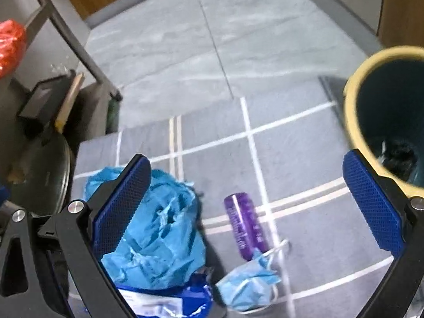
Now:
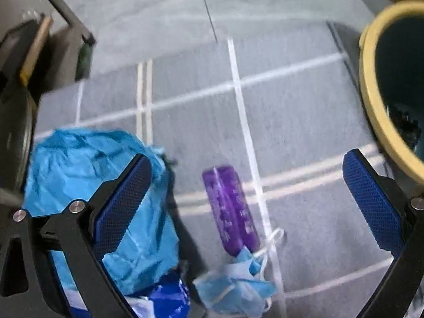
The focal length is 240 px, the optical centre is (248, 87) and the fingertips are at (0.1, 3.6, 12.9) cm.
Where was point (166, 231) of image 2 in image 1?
[196, 242]
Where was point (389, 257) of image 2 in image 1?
[388, 258]
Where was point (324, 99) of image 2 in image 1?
[317, 139]
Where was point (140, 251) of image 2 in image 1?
[175, 255]
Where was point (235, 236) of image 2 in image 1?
[250, 246]
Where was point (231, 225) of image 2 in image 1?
[246, 236]
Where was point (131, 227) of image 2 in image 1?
[168, 237]
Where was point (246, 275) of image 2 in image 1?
[257, 269]
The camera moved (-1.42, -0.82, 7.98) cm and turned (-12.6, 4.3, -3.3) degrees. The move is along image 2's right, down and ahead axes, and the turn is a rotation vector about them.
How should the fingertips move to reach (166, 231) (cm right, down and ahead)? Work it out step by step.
In image 1: (196, 242)
Lens distortion: too large to triangulate
Estimated depth: about 17.8 cm
Right of the camera: about -7.4 cm
Down from the camera: about 12.9 cm
From the fingertips = (right, down, depth) - fingertips = (-7.4, 12.9, 17.8) - (0.1, 3.6, 12.9) = (-7.5, 9.3, 4.9) cm
Is that point where the fingertips would close? no
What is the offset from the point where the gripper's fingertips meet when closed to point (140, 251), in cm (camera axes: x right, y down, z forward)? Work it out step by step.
In image 1: (175, 255)
Lens distortion: significant, but it mostly cancels in the depth
With the camera's turn undone = (175, 255) rotated by (12.6, -4.3, 3.3) degrees = (157, 185)
Shift in y = 185 - 251 = -66 px
Pixels from centre = 185 - 87 = 98 px
Depth = (focal length * move down - pixels from centre * move ahead) / shift = (240 * (-0.82) - 98 * 7.98) / (-66) = (-196.8 - 782.04) / (-66) = -978.84 / (-66) = 14.8 cm
Right of the camera: about -8.9 cm
Down from the camera: about 13.4 cm
From the fingertips = (right, down, depth) - fingertips = (-8.9, 13.4, 14.8) - (0.1, 3.6, 12.9) = (-9.0, 9.8, 1.9) cm
Is that point where the fingertips would close? no
